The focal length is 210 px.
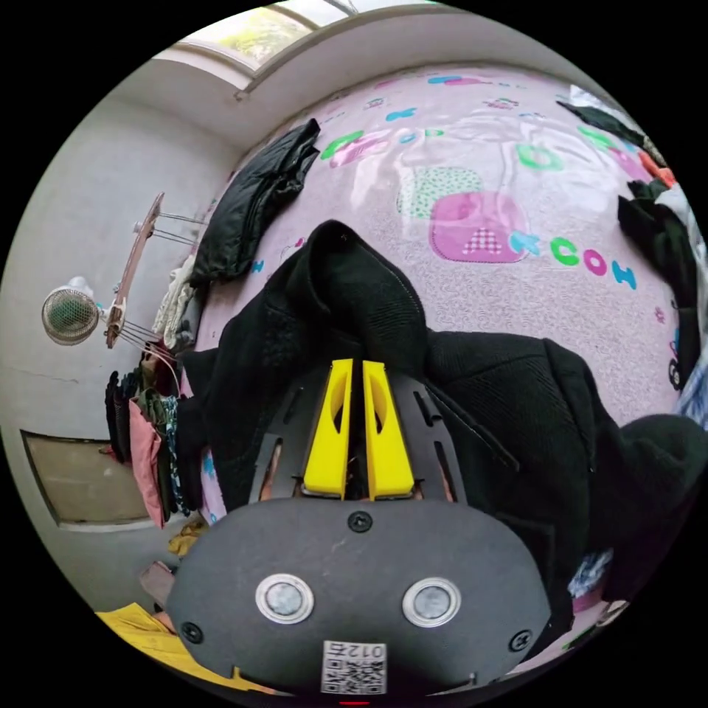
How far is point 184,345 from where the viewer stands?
2.164 feet

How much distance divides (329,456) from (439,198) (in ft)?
1.10

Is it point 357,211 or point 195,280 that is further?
point 195,280

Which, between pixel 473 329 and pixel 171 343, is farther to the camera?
pixel 171 343

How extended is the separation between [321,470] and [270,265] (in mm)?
472

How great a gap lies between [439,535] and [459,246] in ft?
0.90

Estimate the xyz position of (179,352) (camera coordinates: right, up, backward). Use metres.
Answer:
(-0.761, 0.039, -0.705)

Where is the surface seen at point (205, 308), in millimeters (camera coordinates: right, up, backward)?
(-555, 194, -635)

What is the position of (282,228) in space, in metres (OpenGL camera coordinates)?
(-0.178, 0.320, -0.422)

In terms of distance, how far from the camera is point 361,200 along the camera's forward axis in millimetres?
302

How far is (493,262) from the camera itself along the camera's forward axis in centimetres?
19.0

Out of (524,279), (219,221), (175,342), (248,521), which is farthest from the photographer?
(175,342)

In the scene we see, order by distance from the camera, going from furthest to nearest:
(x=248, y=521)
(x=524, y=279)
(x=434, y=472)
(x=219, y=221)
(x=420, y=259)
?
1. (x=219, y=221)
2. (x=420, y=259)
3. (x=524, y=279)
4. (x=434, y=472)
5. (x=248, y=521)

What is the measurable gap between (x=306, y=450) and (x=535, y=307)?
243 mm

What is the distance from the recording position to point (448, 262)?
0.714 feet

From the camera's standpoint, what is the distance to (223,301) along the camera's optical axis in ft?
1.77

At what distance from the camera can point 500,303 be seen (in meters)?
0.18

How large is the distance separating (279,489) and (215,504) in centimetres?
78.8

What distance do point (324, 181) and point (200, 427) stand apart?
0.73m

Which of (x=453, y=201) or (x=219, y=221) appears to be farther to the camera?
(x=219, y=221)

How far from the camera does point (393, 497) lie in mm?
57

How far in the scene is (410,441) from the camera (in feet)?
0.24

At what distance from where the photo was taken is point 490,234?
192mm
